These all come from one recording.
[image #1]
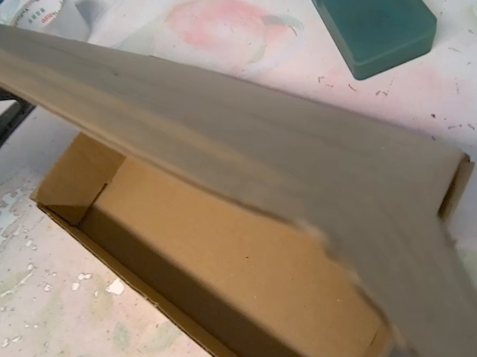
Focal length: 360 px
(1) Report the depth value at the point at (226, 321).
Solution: 25.1 cm.
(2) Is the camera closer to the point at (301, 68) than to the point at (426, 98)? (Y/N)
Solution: N.
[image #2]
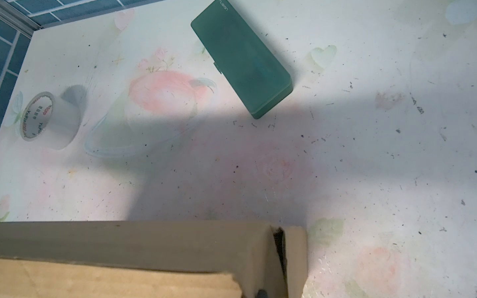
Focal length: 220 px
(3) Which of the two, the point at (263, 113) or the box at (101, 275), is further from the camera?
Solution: The point at (263, 113).
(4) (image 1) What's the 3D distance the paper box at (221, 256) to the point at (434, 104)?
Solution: 20.2 cm.
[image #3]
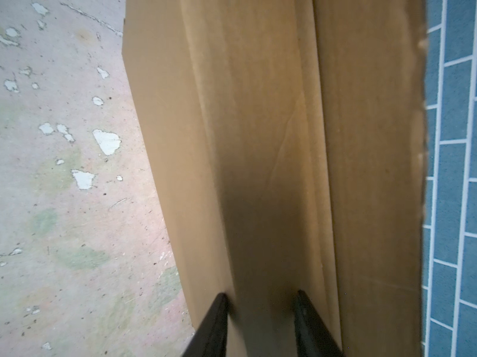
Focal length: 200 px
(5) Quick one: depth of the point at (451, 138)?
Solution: 32.8 cm.
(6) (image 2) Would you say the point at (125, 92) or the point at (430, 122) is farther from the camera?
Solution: The point at (125, 92).
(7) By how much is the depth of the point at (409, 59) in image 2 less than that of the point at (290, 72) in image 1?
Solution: 8.6 cm.
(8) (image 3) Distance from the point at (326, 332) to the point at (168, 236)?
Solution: 18.8 cm.
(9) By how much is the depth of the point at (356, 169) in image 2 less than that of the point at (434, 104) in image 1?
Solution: 4.2 cm.
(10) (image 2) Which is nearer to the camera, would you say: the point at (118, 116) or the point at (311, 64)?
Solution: The point at (311, 64).
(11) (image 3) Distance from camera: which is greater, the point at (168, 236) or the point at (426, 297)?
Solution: The point at (426, 297).
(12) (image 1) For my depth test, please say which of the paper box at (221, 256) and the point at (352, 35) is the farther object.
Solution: The point at (352, 35).
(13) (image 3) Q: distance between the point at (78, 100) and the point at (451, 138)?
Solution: 53.2 cm.
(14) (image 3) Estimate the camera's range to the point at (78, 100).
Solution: 18.2 cm.
